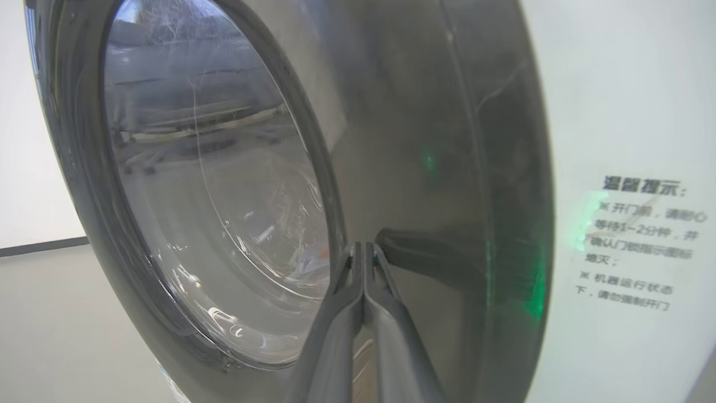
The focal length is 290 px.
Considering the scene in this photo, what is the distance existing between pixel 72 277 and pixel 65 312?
0.824 ft

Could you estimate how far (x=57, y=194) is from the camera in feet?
3.86

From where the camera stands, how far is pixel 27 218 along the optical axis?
117.5cm

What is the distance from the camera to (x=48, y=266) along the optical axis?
3.447ft

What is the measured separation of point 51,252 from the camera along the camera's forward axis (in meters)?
1.17

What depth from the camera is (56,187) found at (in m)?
1.17

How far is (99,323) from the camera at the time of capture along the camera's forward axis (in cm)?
72.9

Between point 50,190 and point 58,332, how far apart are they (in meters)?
0.82

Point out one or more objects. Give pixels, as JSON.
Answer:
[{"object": "printed notice", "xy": [641, 244]}, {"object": "bulging clear glass bowl", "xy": [213, 198]}]

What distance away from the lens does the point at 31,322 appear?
0.74 meters

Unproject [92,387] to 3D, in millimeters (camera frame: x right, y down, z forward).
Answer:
(-540, 379, 549)

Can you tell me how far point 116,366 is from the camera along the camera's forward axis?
0.60 m

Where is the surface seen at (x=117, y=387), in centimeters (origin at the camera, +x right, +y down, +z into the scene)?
(-48.0, 37.2, 54.4)
